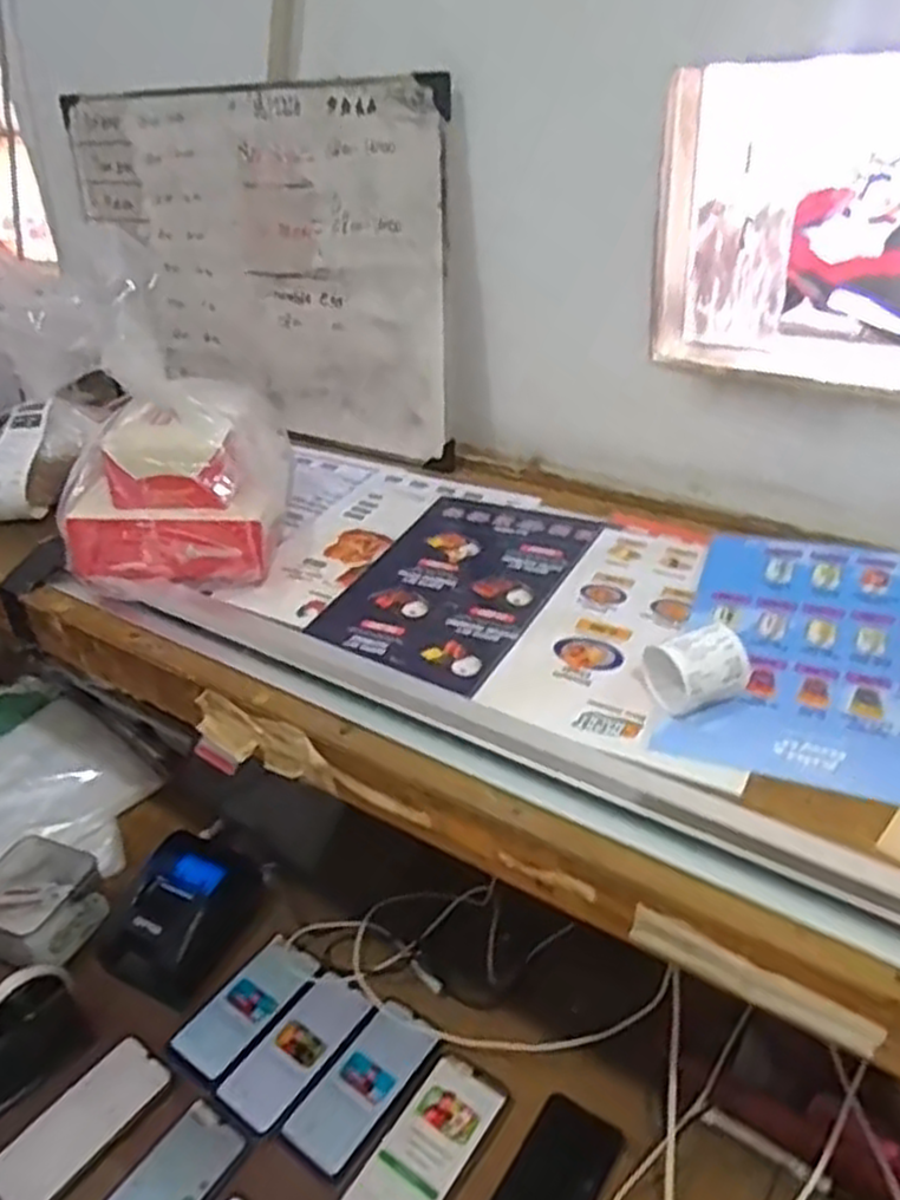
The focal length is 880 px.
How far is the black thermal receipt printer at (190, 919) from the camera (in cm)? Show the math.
Edge pixels: (219, 836), (118, 979)
Real size across the line of sight ≈ 19.3 cm
Size in pixels = √((219 - 118)² + (979 - 836)²) = 175 px
Distance = focal length × real size / size in pixels = 880 × 19.3 / 175 = 97.1 cm
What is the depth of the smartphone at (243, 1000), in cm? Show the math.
Edge pixels: (297, 949), (188, 1065)
Real size across the line of sight ≈ 16.3 cm
Size in pixels = √((297 - 188)² + (1065 - 949)²) = 159 px
Distance = focal length × real size / size in pixels = 880 × 16.3 / 159 = 90.2 cm
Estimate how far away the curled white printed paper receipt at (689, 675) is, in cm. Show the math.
Edge pixels: (647, 688), (746, 651)
Real size across the line of sight ≈ 7.8 cm
Size in pixels = √((746 - 647)² + (688 - 651)²) = 106 px
Distance = focal length × real size / size in pixels = 880 × 7.8 / 106 = 64.8 cm
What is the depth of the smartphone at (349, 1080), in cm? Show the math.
Edge pixels: (415, 1018), (304, 1157)
Real size across the line of sight ≈ 16.8 cm
Size in pixels = √((415 - 304)² + (1157 - 1018)²) = 178 px
Distance = focal length × real size / size in pixels = 880 × 16.8 / 178 = 83.1 cm
